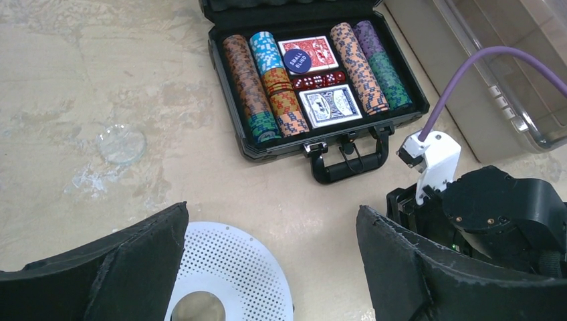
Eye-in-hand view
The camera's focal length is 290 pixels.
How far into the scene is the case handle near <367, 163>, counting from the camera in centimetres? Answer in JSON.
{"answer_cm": 44.7}
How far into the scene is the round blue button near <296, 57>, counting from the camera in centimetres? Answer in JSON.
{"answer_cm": 47.2}
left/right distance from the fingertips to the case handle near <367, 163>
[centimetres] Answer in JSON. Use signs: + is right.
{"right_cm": 13.2}
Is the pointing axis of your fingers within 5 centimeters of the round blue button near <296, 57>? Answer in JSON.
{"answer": false}
